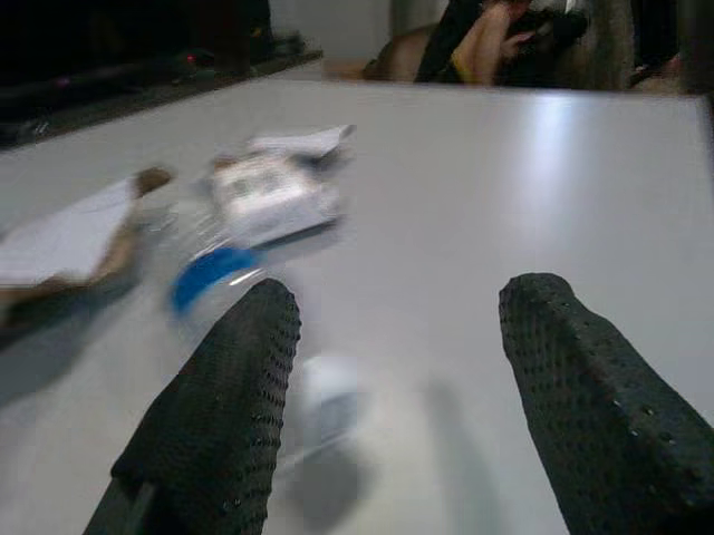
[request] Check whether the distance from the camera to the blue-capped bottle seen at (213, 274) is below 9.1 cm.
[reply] no
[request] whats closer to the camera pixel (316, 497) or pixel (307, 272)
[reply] pixel (316, 497)
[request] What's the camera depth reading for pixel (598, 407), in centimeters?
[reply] 6.3
